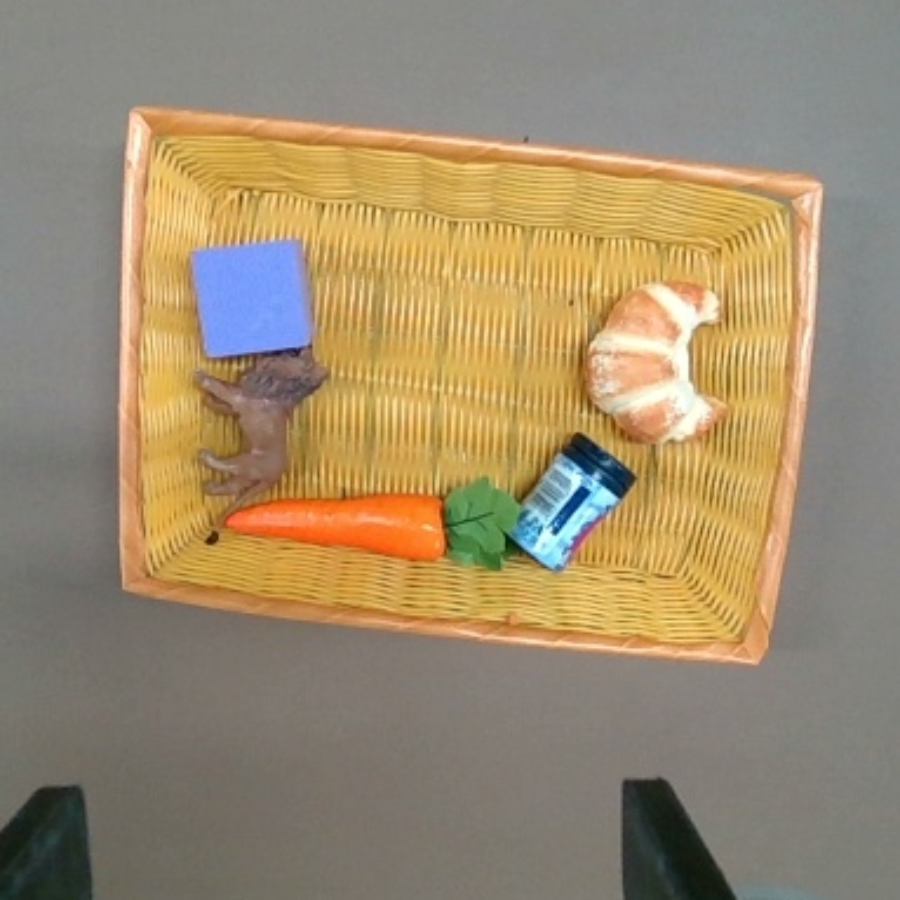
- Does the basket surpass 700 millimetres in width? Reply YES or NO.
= NO
